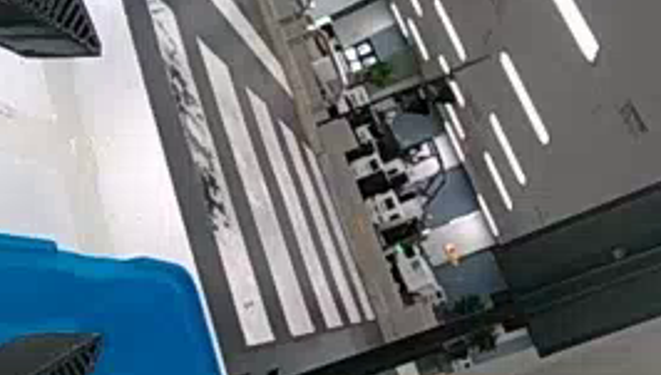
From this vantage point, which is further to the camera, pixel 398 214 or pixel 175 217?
pixel 398 214

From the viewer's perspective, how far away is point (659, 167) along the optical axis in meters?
4.091

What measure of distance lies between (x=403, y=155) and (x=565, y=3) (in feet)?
18.053

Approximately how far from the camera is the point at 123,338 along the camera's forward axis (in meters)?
0.420

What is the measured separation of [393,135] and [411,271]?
2.436 meters

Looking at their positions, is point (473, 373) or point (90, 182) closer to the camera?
point (90, 182)

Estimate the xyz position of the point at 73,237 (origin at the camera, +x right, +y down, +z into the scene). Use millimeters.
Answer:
(-216, 42, 438)

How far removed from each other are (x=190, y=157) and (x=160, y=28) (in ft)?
2.962

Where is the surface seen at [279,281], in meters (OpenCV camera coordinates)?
(-0.333, 0.606, 3.447)

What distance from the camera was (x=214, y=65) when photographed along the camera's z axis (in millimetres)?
4031

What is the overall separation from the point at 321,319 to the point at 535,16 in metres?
3.471

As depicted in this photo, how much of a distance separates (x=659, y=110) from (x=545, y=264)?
2.783m

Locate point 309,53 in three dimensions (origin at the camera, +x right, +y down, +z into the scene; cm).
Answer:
(-32.6, -197.4, 794.9)

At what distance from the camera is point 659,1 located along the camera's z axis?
10.664 ft

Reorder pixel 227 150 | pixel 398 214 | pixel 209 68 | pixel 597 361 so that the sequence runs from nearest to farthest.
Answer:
1. pixel 597 361
2. pixel 227 150
3. pixel 209 68
4. pixel 398 214

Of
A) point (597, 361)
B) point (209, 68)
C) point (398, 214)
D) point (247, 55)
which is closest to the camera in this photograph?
point (597, 361)

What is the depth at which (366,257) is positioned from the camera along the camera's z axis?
745.7 cm

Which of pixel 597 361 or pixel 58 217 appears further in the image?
pixel 597 361

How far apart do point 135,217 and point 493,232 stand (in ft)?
31.946

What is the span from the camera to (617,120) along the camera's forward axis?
4440mm

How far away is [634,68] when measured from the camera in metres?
3.852

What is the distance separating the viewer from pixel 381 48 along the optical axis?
8318mm

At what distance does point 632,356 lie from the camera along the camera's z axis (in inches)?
82.58
